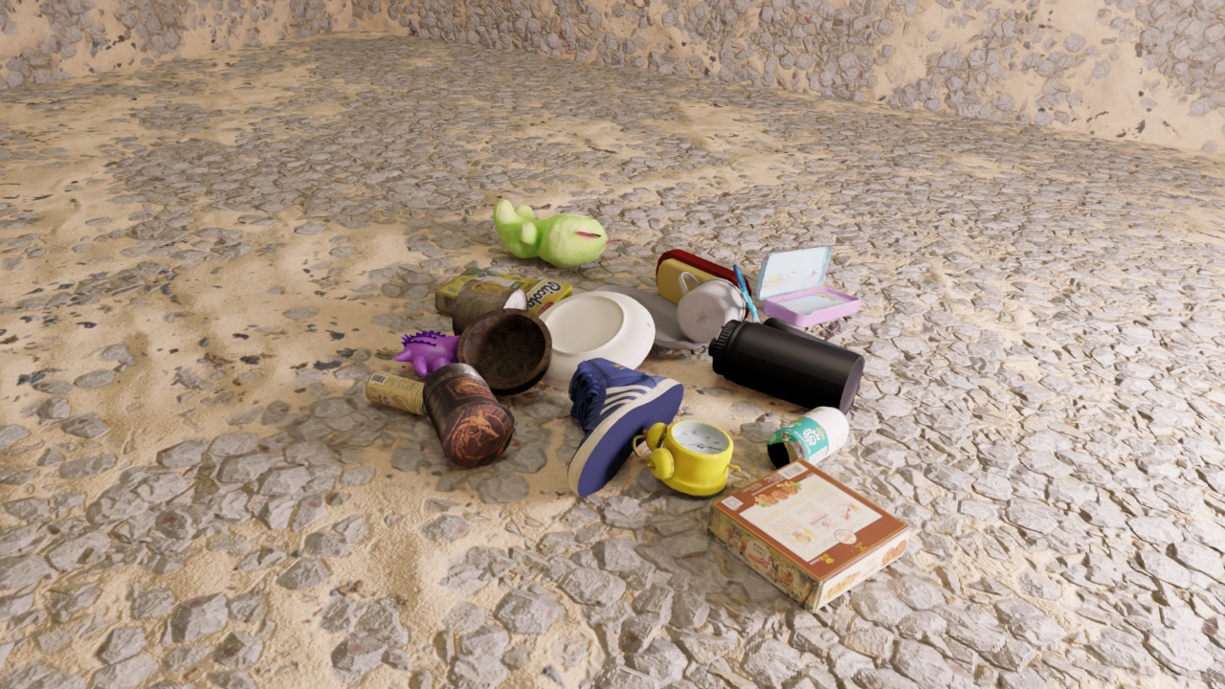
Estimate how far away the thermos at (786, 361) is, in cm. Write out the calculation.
Opposite edges: (712, 340), (857, 391)
Actual span across the view: about 20.1 cm
Span in pixels = sqrt((857 - 712)^2 + (391 - 340)^2) = 154 px
Focal length: about 880 px
Depth = focal length * actual span / span in pixels = 880 * 20.1 / 154 = 114.9 cm
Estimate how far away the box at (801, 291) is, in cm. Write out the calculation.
Opposite edges: (756, 298), (858, 299)
Actual span across the view: about 15.6 cm
Span in pixels = sqrt((858 - 756)^2 + (299 - 298)^2) = 102 px
Depth = focal length * actual span / span in pixels = 880 * 15.6 / 102 = 134.6 cm
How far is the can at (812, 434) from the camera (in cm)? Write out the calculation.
Opposite edges: (771, 461), (846, 418)
Actual span across the view: about 10.1 cm
Span in pixels = sqrt((846 - 771)^2 + (461 - 418)^2) = 86 px
Depth = focal length * actual span / span in pixels = 880 * 10.1 / 86 = 103.3 cm
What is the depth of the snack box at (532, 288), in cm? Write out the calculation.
Opposite edges: (435, 292), (572, 292)
Actual span across the view: about 20.6 cm
Span in pixels = 572 - 435 = 137 px
Depth = focal length * actual span / span in pixels = 880 * 20.6 / 137 = 132.3 cm
